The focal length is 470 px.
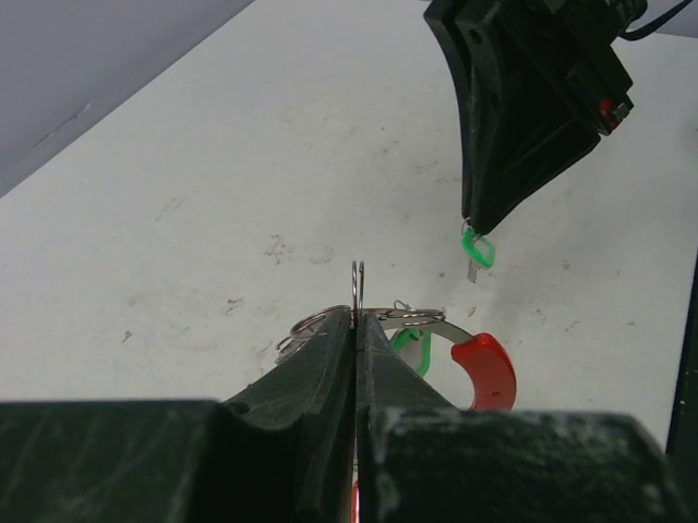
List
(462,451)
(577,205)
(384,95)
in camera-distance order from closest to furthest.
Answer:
1. (462,451)
2. (577,205)
3. (384,95)

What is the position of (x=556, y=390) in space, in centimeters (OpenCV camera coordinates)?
(15.4, 9.6, 34.0)

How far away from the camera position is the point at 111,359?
1.341 feet

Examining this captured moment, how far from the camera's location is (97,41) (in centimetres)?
65.4

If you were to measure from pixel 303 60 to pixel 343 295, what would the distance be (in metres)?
0.410

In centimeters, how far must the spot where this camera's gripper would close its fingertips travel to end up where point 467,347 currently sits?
5.0

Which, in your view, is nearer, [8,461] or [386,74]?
[8,461]

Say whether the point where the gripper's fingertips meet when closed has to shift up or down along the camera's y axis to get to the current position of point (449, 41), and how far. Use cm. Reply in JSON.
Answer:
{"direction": "up", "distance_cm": 12.6}

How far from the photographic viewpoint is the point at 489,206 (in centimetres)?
26.3

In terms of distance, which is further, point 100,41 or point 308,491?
point 100,41

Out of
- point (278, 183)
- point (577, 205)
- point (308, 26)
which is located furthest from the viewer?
point (308, 26)

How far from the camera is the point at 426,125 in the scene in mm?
549

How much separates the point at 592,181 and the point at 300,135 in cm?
32.8

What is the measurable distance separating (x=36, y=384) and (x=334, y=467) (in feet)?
1.358

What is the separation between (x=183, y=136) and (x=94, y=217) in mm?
147

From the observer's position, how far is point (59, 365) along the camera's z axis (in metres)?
0.412

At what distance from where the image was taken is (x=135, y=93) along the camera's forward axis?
2.210 ft

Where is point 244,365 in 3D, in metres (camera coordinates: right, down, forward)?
(-0.084, 0.085, 0.388)

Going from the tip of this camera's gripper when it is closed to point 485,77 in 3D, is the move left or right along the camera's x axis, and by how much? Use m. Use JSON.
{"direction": "right", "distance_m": 0.064}

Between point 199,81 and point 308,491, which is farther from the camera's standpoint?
point 199,81

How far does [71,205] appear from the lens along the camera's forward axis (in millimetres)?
543

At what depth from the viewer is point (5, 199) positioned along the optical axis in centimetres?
56.3

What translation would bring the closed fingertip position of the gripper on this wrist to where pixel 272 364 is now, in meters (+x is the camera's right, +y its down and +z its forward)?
(-0.064, 0.065, 0.237)

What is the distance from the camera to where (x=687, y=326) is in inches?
14.01

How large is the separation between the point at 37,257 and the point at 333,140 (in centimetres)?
33.7

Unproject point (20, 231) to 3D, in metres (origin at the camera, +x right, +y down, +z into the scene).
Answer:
(-0.356, -0.032, 0.526)

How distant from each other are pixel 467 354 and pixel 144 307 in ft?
1.152
